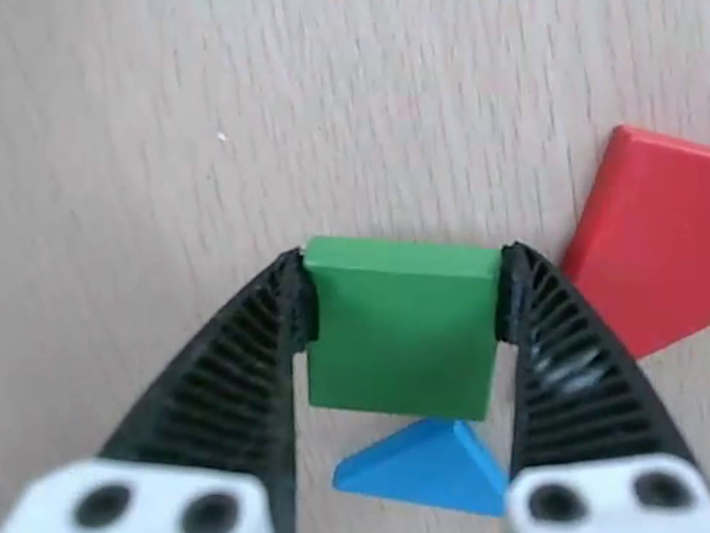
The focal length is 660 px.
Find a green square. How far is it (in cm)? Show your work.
Position in the image: (401, 330)
Edge pixels: (318, 321), (495, 335)
Size in the image = sqrt((495 - 318)^2 + (335 - 321)^2) = 178 px
Physical size ≈ 3.4 cm
Depth = focal length * physical size / size in the image = 660 * 3.4 / 178 = 12.6 cm
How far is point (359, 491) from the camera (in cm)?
16.0
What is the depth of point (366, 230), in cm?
14.5
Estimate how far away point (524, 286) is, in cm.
11.7
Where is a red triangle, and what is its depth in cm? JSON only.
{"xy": [707, 236], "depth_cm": 14.4}
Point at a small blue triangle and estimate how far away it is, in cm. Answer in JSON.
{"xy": [422, 467], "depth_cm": 15.7}
